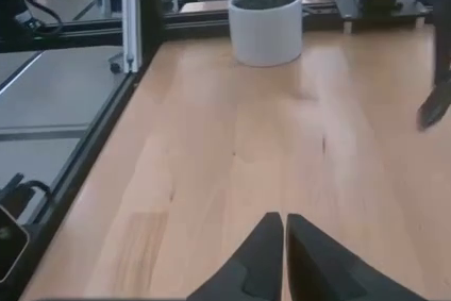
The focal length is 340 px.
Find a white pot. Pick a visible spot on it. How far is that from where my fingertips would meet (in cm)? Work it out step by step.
Where the fingertips would meet: pixel (286, 234), depth ≈ 10.9 cm
White pot: pixel (265, 29), depth ≈ 44.6 cm
Ahead = object depth - fingertip depth = 44.6 - 10.9 = 33.7 cm
Right of the fingertips ≈ 0.5 cm
Down from the fingertips ≈ -21.0 cm
Straight-line distance = √(ahead² + right² + down²) = √(33.7² + 0.5² + (-21.0)²) = 39.7 cm
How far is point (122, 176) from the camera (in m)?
0.333
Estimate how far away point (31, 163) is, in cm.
168.2
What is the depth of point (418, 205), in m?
0.274
